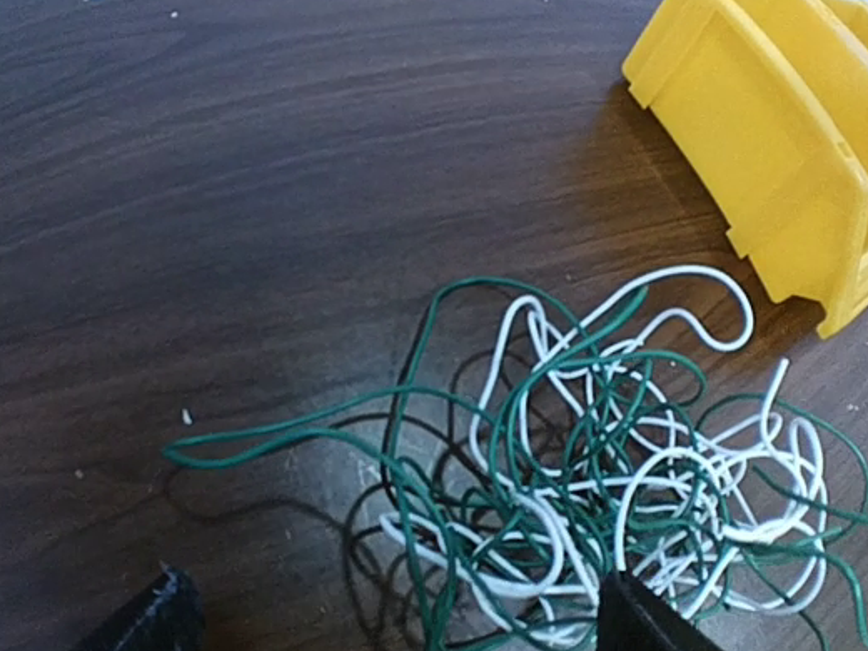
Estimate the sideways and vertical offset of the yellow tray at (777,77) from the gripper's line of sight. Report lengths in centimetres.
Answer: 14.7 to the right and 10.1 up
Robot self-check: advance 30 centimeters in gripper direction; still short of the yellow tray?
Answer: no
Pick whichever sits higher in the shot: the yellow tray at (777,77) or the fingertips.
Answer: the yellow tray at (777,77)
